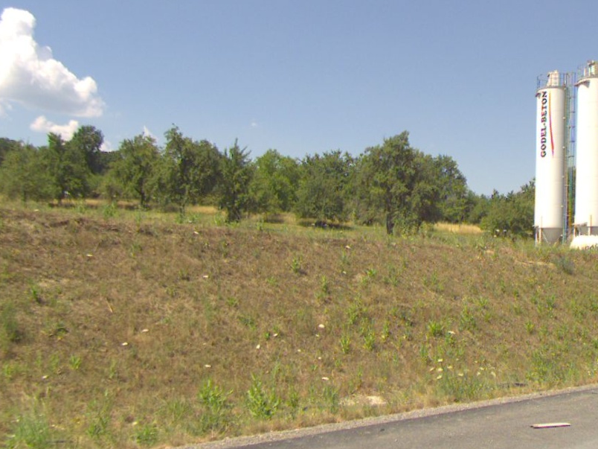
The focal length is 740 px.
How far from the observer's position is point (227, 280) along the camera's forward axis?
13.5m

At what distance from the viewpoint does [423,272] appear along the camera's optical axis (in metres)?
16.5

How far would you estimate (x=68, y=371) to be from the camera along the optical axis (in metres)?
9.97

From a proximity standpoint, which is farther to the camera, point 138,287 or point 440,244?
point 440,244

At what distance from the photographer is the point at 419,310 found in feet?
48.0

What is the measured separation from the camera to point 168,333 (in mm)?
11372

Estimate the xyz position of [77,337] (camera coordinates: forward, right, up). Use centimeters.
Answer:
(1074, -311, -156)

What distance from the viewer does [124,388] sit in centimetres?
994

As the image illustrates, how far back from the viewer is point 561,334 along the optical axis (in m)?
16.1

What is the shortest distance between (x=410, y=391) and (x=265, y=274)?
396 cm

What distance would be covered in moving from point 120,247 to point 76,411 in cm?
445

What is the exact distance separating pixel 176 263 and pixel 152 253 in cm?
44

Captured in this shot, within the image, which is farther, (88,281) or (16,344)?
(88,281)

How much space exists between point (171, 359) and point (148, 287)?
189 cm

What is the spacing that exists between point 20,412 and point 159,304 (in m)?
3.57

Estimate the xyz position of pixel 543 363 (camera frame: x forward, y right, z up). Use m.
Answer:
(13.90, 4.77, -2.61)

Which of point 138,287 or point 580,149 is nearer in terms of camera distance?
point 138,287

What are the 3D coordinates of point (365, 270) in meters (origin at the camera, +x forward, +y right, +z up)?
(15.62, 1.44, -0.94)

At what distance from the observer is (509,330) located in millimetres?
15325

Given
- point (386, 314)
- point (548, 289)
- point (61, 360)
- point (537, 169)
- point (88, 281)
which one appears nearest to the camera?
point (61, 360)

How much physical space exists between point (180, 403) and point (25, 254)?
435 centimetres

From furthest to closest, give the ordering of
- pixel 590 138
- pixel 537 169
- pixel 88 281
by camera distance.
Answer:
pixel 537 169
pixel 590 138
pixel 88 281

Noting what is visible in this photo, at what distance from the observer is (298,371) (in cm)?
1138
